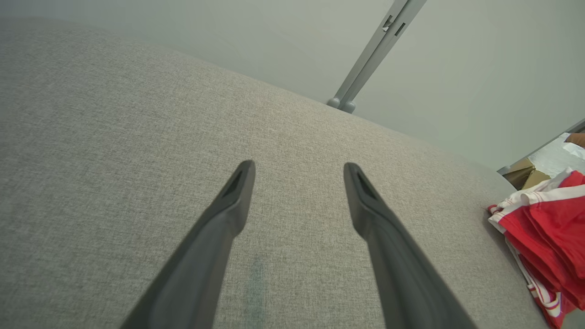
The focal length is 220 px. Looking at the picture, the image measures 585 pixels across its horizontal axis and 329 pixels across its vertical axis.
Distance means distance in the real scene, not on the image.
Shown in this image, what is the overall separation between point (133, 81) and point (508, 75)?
2.929 ft

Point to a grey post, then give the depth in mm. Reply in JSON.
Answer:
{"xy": [374, 50], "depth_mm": 558}

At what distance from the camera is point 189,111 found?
8.98 inches

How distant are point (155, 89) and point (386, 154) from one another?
1.006 ft

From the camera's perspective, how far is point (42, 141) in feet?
0.502

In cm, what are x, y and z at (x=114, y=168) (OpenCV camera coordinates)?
(-13.1, 0.9, 16.2)

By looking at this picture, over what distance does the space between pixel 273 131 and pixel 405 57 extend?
0.502m

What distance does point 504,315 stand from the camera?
0.223 m

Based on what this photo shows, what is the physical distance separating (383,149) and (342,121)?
0.074m

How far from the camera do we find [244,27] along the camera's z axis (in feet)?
1.625

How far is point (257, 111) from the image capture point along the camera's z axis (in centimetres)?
27.2

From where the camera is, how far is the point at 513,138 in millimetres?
801

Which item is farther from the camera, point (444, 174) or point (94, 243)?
point (444, 174)

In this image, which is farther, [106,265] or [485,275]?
[485,275]

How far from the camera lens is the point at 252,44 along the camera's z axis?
0.525m

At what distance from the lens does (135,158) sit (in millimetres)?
173

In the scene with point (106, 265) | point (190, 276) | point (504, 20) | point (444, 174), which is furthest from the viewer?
point (504, 20)

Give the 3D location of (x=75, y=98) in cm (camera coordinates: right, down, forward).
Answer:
(-18.7, -5.0, 18.6)

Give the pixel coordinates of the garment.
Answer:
(548, 228)
